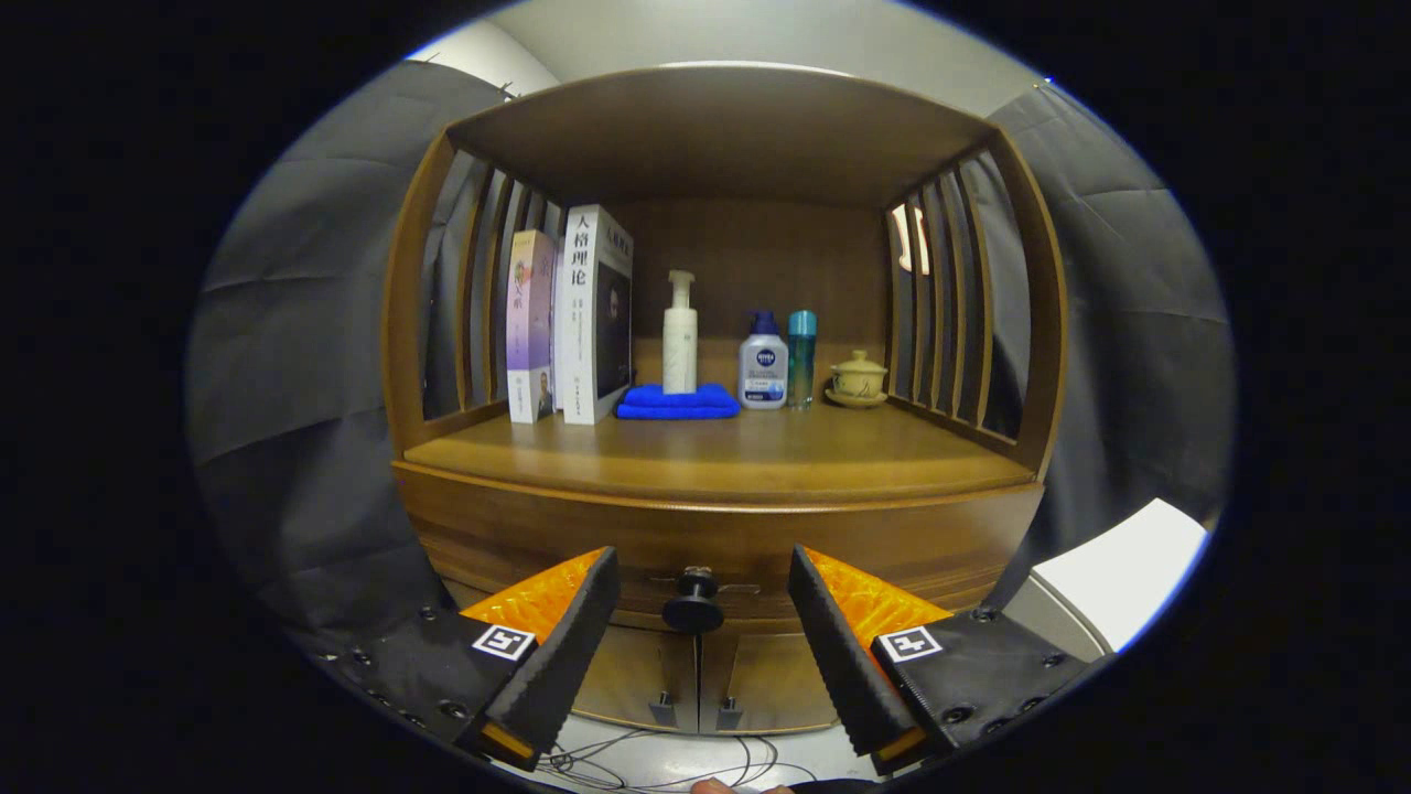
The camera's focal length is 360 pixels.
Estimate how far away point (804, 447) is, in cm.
29.1
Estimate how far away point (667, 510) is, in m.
0.195
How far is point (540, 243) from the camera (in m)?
0.311
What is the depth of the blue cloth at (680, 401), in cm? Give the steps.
Actual span ≈ 12.0 cm
Edge pixels: (623, 401), (735, 401)
Span in pixels = 735 - 623 = 112 px
Distance = focal length · actual span / span in pixels = 360 · 12.0 / 112 = 38.6 cm
